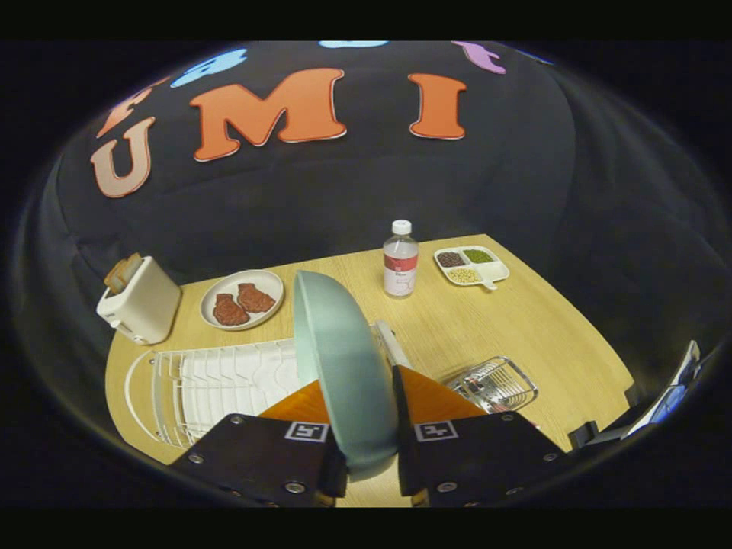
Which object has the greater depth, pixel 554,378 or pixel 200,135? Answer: pixel 200,135
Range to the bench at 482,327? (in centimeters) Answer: 40
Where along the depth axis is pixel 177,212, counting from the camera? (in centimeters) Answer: 49
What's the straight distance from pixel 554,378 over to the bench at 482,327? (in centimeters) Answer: 18
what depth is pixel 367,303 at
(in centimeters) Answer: 47
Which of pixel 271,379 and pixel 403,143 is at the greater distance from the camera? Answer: pixel 403,143
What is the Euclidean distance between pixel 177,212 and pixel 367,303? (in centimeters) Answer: 54
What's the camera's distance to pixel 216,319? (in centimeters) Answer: 43
